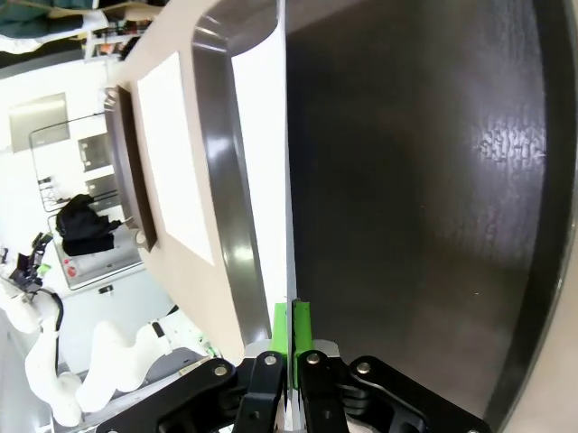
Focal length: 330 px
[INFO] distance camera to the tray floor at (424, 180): 15 centimetres
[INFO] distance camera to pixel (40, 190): 320 centimetres
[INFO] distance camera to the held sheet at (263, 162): 26 centimetres
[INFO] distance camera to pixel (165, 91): 42 centimetres
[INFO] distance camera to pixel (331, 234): 22 centimetres
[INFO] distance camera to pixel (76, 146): 340 centimetres
